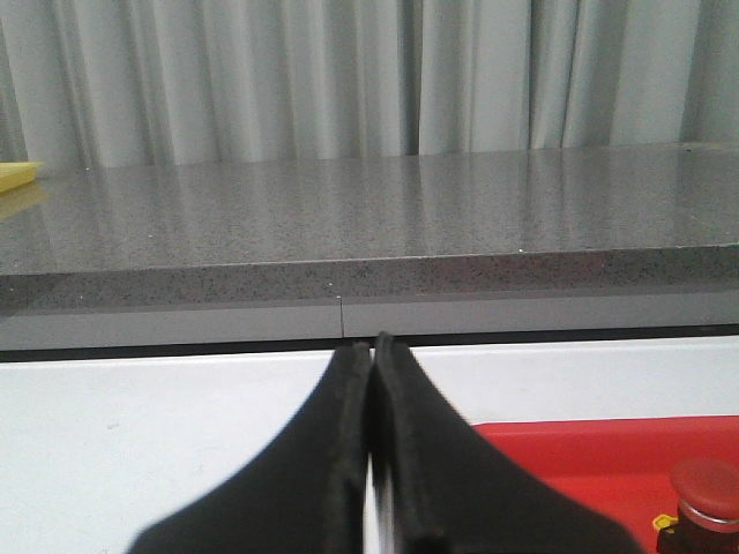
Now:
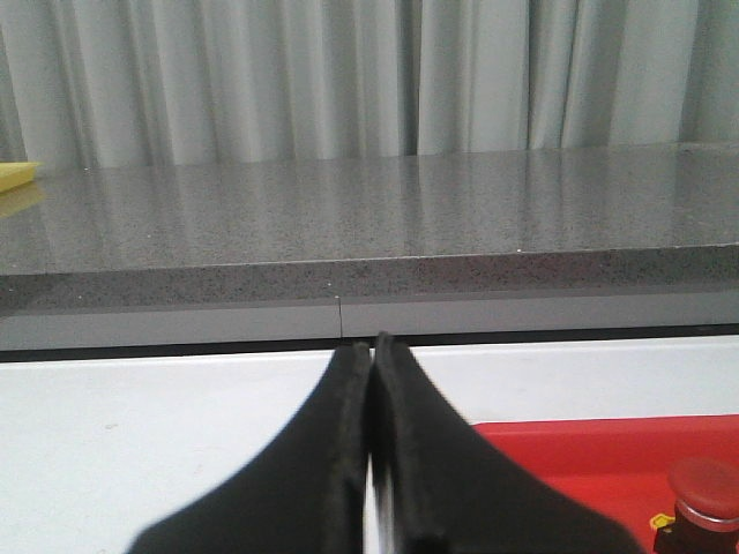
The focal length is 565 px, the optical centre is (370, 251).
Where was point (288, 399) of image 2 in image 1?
[289, 400]
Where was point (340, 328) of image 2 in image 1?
[341, 328]
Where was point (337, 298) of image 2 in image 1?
[339, 298]
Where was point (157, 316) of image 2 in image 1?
[158, 316]
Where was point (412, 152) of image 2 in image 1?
[413, 152]
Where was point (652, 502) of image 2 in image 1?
[655, 503]
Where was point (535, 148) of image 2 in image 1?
[536, 148]
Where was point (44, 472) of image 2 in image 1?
[45, 472]
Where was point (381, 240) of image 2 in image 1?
[382, 240]
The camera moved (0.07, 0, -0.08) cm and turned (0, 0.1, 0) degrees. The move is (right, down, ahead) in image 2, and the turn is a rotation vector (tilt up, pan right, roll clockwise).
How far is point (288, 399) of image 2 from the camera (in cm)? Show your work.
In image 1: (289, 400)
Lens distortion: small
Without the rotation = (289, 400) rotated by (0, -0.1, 0) degrees = (288, 400)
Parallax in y = 400 - 399 = 1 px, too small to triangulate
Estimated depth ≈ 50.0 cm
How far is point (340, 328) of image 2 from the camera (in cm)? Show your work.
In image 1: (341, 328)
Lens distortion: small
Without the rotation = (341, 328) rotated by (0, -0.1, 0) degrees = (340, 328)
Parallax in x = 340 - 340 = 0 px, too small to triangulate
Estimated depth ≈ 58.7 cm
